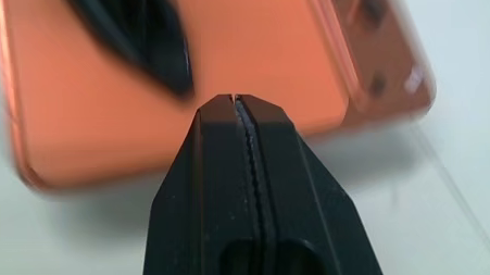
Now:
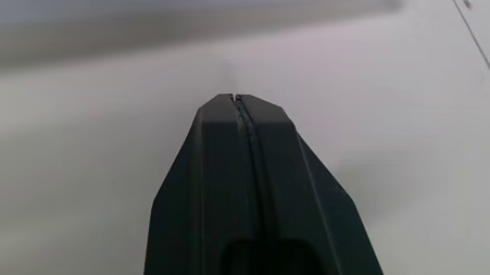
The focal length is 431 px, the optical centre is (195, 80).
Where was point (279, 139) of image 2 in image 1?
on the gripper
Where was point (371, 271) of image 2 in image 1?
on the gripper
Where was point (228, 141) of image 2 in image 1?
on the gripper
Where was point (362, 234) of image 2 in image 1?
on the gripper
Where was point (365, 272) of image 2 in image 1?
on the gripper
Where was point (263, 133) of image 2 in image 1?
on the gripper
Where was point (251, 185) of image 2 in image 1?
on the gripper
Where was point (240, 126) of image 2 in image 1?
on the gripper
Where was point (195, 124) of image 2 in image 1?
on the gripper
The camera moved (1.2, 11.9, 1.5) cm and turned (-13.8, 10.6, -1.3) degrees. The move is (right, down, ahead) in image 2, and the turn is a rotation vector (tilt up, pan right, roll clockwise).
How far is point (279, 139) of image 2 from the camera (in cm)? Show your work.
In image 1: it moves with the camera, so can't triangulate
Depth by eye ≈ 7.2 cm
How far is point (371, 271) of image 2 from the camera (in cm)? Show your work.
In image 1: it moves with the camera, so can't triangulate
Depth by eye ≈ 5.7 cm
